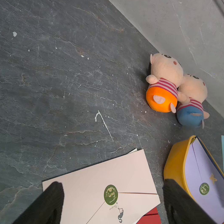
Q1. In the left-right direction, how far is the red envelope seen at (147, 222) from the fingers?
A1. About 7.0cm right, I think.

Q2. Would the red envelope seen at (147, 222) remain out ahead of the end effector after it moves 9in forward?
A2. Nope

